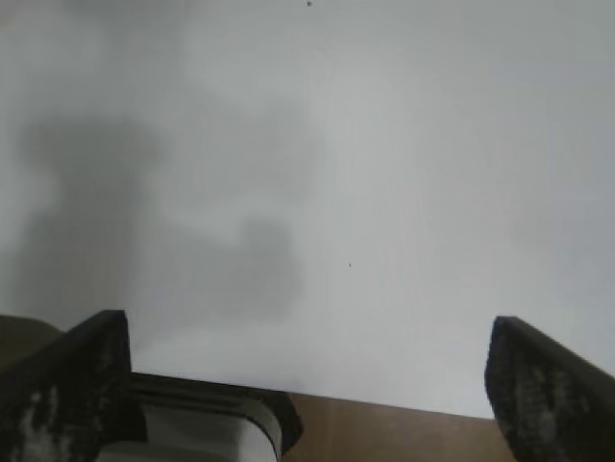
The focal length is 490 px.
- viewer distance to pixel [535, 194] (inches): 12
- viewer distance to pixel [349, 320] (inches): 11
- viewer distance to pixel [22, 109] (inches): 12
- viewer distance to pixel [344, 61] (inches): 13
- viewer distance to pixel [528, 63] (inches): 13
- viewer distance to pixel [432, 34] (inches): 13
